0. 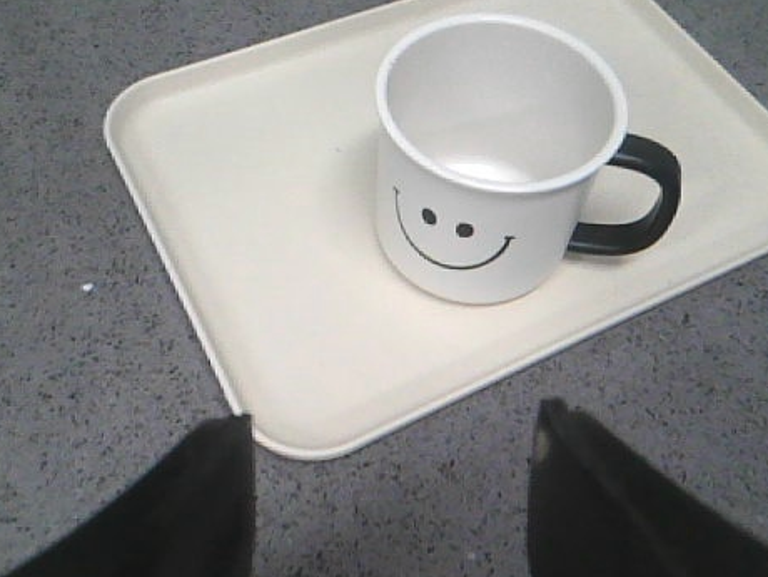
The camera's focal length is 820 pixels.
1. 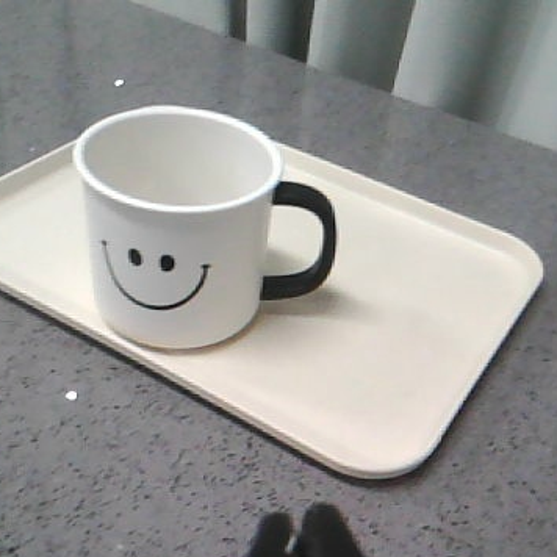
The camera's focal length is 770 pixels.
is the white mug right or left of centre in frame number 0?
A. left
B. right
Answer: B
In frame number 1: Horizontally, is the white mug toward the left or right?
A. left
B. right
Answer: A
